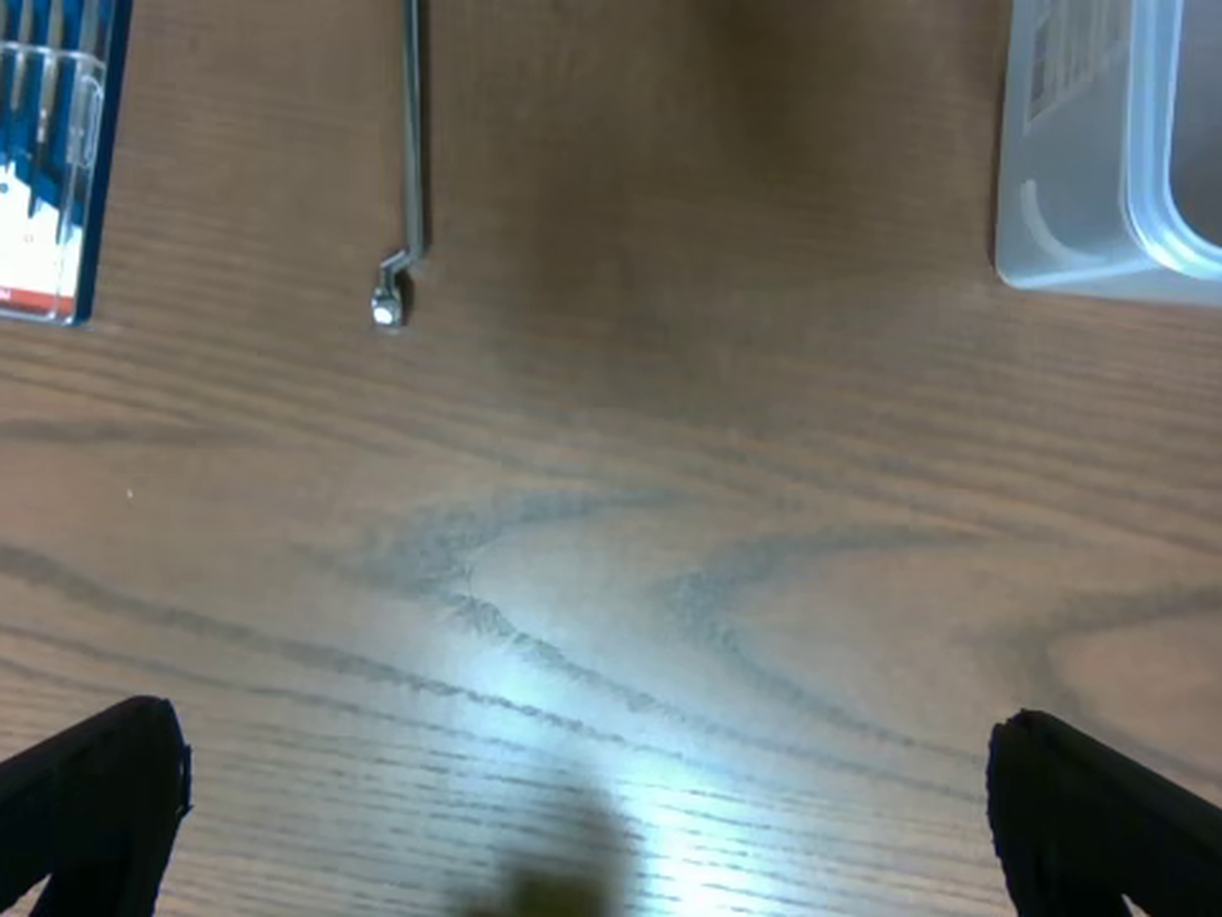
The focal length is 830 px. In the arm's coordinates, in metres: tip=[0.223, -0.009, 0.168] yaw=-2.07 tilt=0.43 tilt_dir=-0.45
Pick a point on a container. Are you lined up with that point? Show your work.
Container: pixel (1197, 189)
Spot straight below the gripper: (598, 547)
Error right in the picture: about 0.191 m
Error up in the picture: about 0.118 m
Picture right, in the arm's axes = (cos(yaw), sin(yaw)) = (cos(-2.07), sin(-2.07)) = (-0.479, -0.878)
Picture up, in the arm's axes = (-sin(yaw), cos(yaw)) = (0.878, -0.479)
Move = error right * picture right + error up * picture up = 0.191 * (-0.479, -0.878) + 0.118 * (0.878, -0.479) = (0.012, -0.224) m
Goal = tip + move = (0.223, -0.009) + (0.012, -0.224) = (0.235, -0.233) m
Length of the move = sqrt(0.012^2 + (-0.224)^2) = 0.224 m
Lined up (within 0.02 m)? 0.224 >= 0.02, so no
